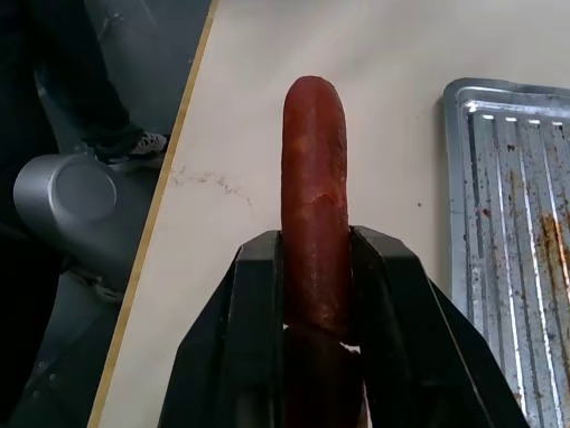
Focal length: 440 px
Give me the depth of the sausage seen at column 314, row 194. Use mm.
That's 91 mm.

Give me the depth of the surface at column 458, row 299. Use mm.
That's 189 mm.

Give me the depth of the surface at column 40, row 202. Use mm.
That's 364 mm.

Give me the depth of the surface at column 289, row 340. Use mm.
That's 83 mm.

